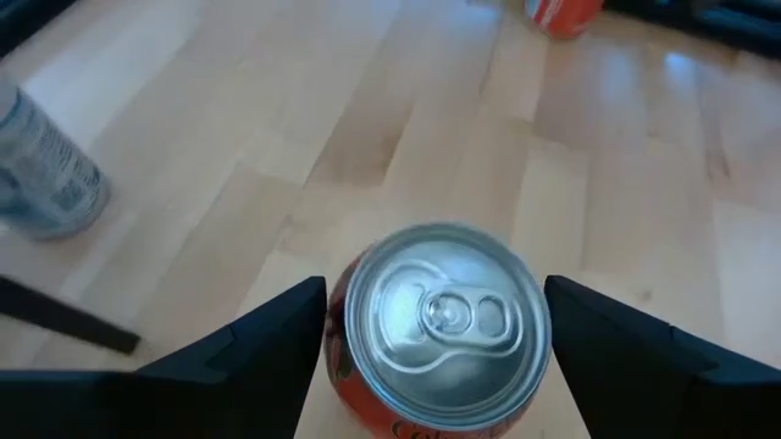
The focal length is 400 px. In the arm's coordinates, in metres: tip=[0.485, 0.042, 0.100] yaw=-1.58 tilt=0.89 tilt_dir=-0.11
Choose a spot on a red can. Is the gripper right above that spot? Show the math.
Red can: at (442, 320)
Where the gripper would land: (430, 292)
Offset right in the image: about 0.000 m
Offset up in the image: about -0.011 m
Image right, in the arm's axes = (cos(yaw), sin(yaw)) = (cos(-1.58), sin(-1.58)) = (-0.009, -1.000)
Image up, in the arm's axes = (-sin(yaw), cos(yaw)) = (1.000, -0.009)
Move = offset right * image right + offset up * image up = 0.000 * (-0.009, -1.000) + (-0.011) * (1.000, -0.009) = (-0.011, 0.000) m
New position = tip + move = (0.485, 0.042) + (-0.011, 0.000) = (0.474, 0.042) m
Distance to move = sqrt((-0.011)^2 + 0.000^2) = 0.011 m
Lined up (within 0.02 m)? 0.011 < 0.02, so yes
